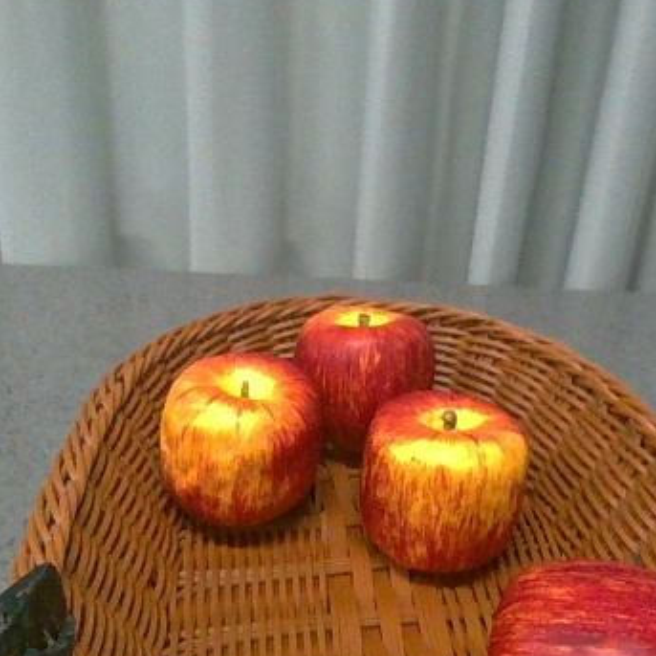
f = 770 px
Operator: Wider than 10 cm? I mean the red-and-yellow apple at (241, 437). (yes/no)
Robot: No
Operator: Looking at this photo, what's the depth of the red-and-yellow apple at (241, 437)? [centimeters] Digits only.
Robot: 29
